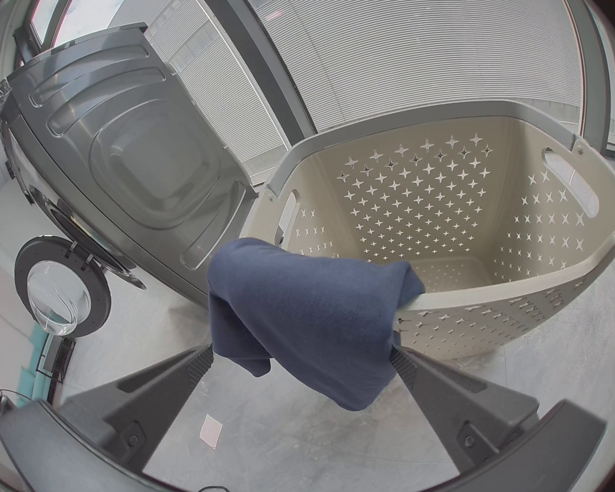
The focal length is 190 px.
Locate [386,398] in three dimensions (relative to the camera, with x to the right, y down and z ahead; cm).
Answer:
(15.3, 28.7, 28.6)

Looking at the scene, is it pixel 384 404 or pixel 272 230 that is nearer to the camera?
pixel 272 230

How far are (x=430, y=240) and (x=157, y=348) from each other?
3.399 ft

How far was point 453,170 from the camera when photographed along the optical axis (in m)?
0.253

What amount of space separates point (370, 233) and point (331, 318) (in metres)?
0.340

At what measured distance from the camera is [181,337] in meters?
0.597

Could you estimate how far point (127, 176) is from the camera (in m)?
0.246

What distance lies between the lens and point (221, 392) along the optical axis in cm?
40.8

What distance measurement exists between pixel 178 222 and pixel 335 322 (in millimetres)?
391

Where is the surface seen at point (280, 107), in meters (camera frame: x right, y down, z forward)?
(-0.091, -0.491, 0.585)

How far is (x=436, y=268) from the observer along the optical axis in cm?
40.5

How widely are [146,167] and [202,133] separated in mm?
185

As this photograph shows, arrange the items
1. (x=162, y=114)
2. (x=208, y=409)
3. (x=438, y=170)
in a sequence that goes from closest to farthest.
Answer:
(x=438, y=170) < (x=162, y=114) < (x=208, y=409)

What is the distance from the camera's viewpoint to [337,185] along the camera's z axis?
1.046 ft

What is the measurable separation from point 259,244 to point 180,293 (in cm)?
31.1

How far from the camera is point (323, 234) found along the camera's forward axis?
33.6cm

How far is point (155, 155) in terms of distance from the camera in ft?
0.966

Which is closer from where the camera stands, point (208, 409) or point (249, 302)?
point (249, 302)

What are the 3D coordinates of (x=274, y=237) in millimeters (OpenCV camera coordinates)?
(-37, -10, 211)

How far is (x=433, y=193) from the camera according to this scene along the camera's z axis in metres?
0.294

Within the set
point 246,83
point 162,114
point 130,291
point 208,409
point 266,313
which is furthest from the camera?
point 130,291

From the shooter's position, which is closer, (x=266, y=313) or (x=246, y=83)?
(x=266, y=313)

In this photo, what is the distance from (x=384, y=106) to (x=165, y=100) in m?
0.753
